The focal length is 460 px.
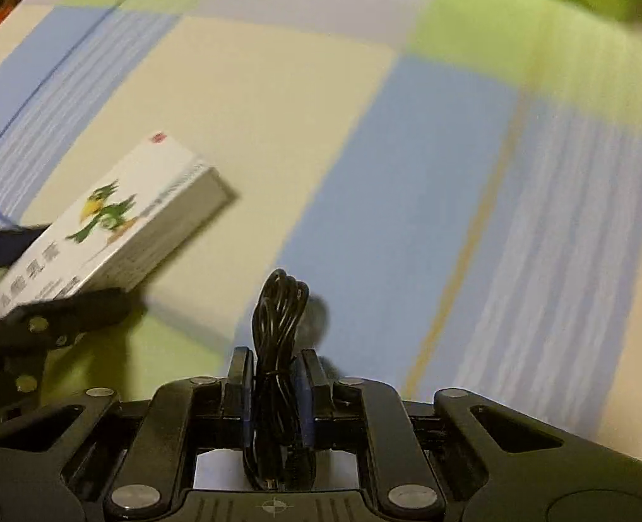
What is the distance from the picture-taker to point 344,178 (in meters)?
0.197

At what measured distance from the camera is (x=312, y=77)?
8.80 inches

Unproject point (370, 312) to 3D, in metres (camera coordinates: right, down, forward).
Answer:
(0.018, 0.019, 0.173)

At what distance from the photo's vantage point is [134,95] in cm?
23.8

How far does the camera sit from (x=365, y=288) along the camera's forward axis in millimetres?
177

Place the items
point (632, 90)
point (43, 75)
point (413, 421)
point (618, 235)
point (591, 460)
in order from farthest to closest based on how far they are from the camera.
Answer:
point (43, 75), point (632, 90), point (618, 235), point (413, 421), point (591, 460)

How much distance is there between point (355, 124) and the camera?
0.208 meters

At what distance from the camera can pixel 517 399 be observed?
15.3 cm

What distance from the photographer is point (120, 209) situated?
6.98 inches

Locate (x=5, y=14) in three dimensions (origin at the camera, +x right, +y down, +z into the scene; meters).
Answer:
(-0.621, -0.497, 0.695)

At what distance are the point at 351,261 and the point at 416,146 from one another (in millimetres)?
60

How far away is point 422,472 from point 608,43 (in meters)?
0.260

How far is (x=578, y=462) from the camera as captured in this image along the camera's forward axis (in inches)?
2.45

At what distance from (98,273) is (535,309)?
0.168 m

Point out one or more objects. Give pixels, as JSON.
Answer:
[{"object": "coiled black cable", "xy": [278, 316]}]

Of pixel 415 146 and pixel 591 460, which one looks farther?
pixel 415 146

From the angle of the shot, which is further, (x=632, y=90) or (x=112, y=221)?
(x=632, y=90)

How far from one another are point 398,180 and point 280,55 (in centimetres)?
10.0
